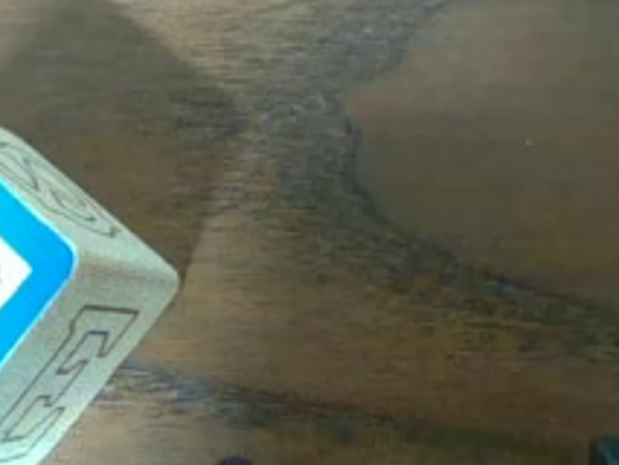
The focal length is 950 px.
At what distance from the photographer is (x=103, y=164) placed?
0.117 metres

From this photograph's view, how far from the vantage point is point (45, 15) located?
121 mm

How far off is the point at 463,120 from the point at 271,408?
1.58 inches

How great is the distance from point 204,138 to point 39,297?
3.7 centimetres

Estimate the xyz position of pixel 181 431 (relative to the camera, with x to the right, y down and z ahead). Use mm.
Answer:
(-14, 23, 111)

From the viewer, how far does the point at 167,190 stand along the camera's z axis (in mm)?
115

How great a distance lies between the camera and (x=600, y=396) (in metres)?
0.104

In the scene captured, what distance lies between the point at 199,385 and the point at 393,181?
33 millimetres

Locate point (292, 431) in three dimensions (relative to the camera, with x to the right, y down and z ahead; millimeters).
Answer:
(-2, 23, 109)

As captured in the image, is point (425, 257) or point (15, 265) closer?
point (15, 265)

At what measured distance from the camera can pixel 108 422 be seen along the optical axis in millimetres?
113

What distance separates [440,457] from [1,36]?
75mm

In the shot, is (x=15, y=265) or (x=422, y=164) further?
(x=422, y=164)

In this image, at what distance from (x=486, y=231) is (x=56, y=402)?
5.1cm

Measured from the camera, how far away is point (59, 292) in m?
0.085

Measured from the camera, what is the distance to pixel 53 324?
0.290ft

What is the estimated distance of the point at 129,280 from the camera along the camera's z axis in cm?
9.7

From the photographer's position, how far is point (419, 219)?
0.110 m

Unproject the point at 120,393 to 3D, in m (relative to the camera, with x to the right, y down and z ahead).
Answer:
(-0.021, 0.019, 0.113)
